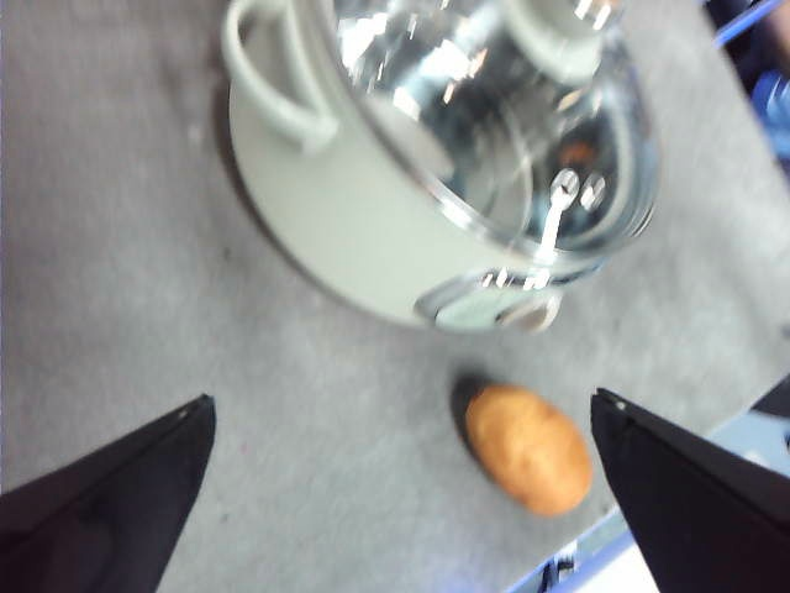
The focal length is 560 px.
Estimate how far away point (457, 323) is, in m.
0.316
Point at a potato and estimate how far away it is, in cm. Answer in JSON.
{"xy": [530, 449], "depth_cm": 36.0}
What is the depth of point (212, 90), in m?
0.363
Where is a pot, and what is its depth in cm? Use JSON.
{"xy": [359, 236], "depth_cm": 27.9}
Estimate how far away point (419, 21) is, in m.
0.383
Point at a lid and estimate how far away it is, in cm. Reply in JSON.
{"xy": [494, 111], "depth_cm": 43.2}
